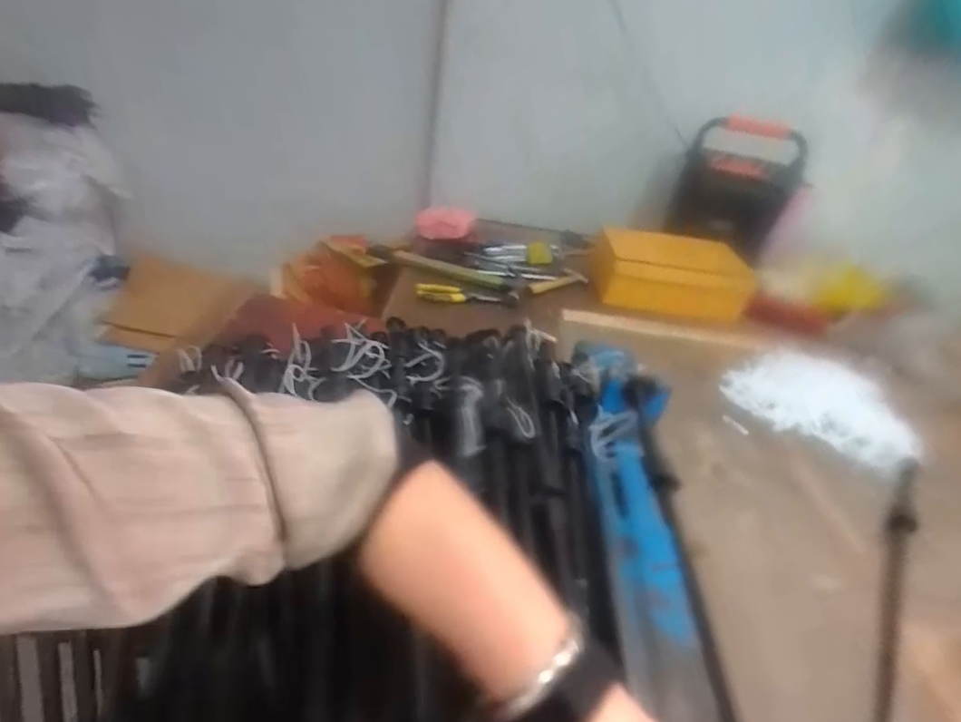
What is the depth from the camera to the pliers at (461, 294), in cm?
105.1
